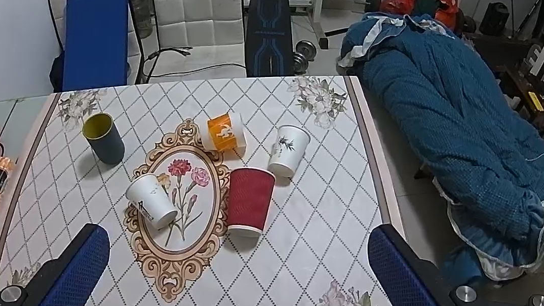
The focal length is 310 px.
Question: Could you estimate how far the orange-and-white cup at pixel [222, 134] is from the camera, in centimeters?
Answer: 64.7

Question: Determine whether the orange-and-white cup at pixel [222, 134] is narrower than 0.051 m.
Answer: No.

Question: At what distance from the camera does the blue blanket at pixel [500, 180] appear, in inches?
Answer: 34.9

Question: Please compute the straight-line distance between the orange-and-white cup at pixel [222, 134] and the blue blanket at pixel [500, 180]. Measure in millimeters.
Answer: 1096

